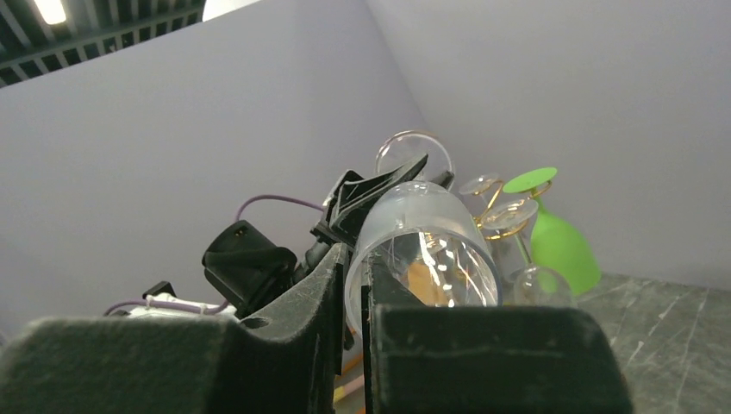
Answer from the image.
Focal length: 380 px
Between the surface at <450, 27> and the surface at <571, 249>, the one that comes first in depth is the surface at <571, 249>.
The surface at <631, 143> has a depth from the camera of 0.627 m.
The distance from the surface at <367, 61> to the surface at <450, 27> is 0.247 m.
